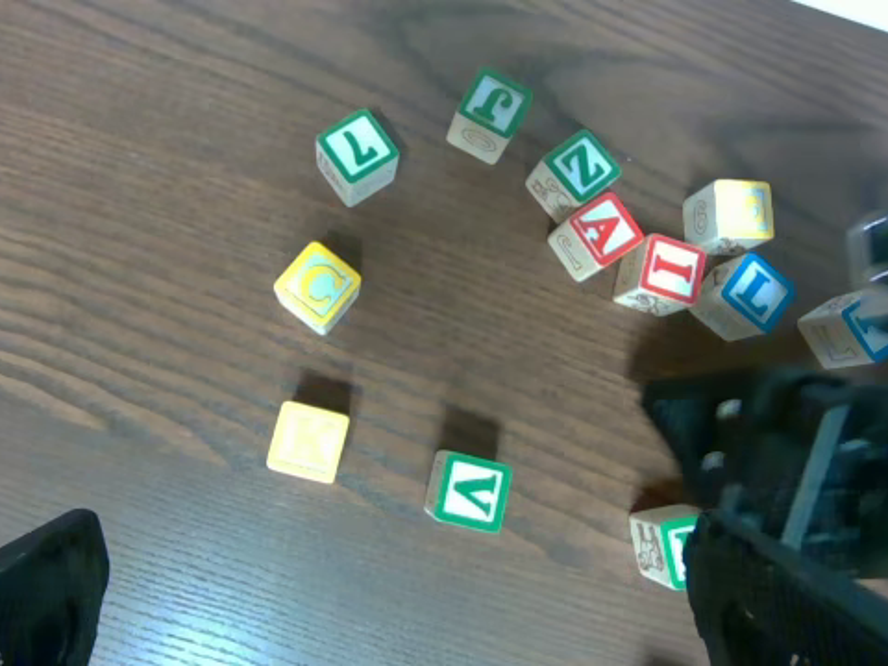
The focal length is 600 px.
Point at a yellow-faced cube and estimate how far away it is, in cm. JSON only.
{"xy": [319, 285], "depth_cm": 27.4}
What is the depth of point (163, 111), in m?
0.31
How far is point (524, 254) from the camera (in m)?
0.32
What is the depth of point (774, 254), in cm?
32.9
